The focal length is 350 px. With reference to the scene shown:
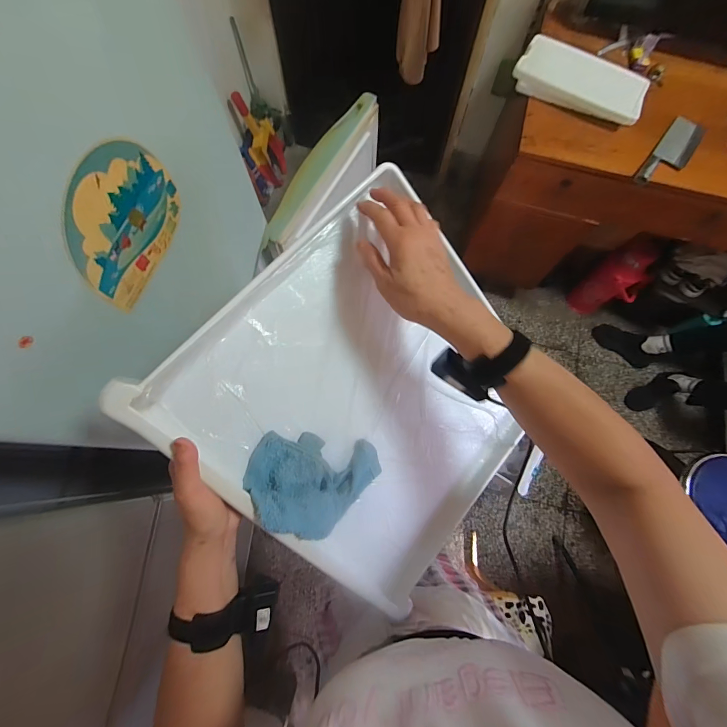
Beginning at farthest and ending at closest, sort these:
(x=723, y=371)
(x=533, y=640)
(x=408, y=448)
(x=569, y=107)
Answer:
(x=723, y=371), (x=569, y=107), (x=533, y=640), (x=408, y=448)

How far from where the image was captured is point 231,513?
37.9 centimetres

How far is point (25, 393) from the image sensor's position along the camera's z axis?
420 mm

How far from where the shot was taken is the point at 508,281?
1.513m

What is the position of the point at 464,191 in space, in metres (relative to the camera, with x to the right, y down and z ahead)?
(0.495, -0.843, 1.706)

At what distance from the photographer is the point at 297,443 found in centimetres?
41.9

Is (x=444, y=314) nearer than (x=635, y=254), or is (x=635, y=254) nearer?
(x=444, y=314)

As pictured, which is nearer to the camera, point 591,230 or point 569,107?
point 569,107

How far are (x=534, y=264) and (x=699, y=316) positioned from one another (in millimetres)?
736

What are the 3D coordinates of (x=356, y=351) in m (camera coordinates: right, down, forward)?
(-0.008, -0.015, 0.441)

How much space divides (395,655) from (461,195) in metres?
1.832

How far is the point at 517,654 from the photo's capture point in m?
0.305

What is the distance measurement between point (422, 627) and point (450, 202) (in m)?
1.783

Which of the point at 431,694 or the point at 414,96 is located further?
the point at 414,96

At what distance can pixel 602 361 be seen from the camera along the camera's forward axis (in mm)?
1570

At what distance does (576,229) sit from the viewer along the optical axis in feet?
3.805

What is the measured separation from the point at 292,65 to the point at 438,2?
65.9 cm

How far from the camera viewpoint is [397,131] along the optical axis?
5.029 ft

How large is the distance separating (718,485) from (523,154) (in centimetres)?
108.9

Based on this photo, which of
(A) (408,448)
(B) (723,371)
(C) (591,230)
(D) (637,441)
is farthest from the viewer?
(B) (723,371)

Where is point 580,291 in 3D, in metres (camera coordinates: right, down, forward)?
(0.935, -0.312, 1.497)

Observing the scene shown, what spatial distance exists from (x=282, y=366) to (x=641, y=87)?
1258 mm

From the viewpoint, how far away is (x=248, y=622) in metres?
0.369
